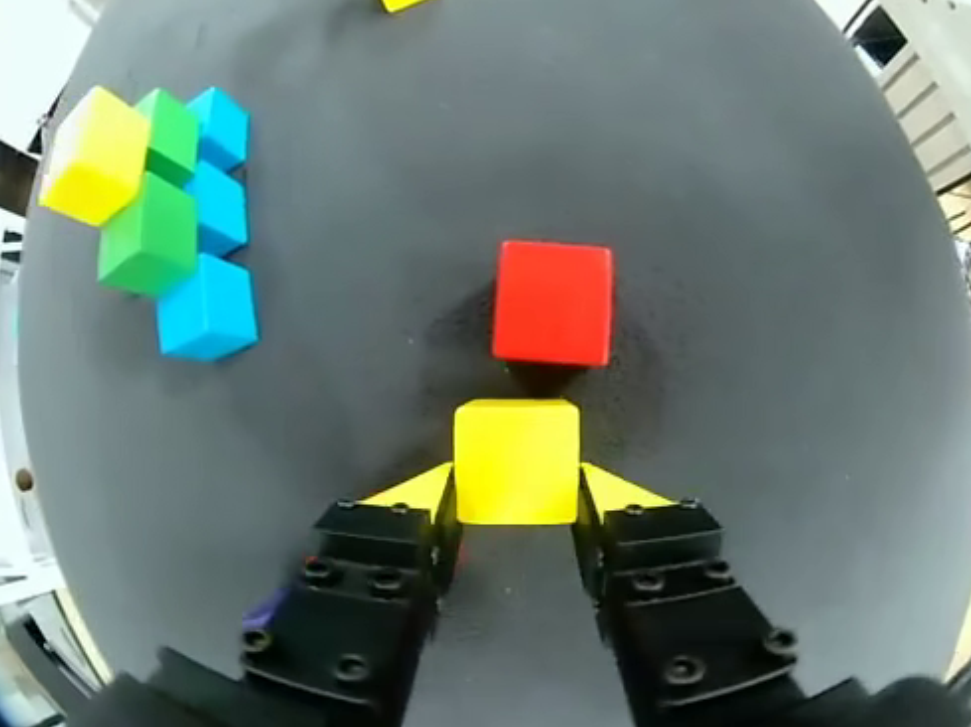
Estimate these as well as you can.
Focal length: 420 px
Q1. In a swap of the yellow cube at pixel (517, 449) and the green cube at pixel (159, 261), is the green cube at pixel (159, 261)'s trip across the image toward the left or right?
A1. right

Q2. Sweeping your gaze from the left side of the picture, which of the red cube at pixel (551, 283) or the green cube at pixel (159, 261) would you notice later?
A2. the red cube

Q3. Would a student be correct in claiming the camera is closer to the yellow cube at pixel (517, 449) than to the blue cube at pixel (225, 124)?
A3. yes

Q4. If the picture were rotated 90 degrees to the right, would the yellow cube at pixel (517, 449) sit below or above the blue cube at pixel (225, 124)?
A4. below

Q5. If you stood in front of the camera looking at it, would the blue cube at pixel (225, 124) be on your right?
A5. yes

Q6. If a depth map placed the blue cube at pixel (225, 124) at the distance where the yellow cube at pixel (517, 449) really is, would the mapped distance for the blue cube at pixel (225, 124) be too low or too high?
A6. too low

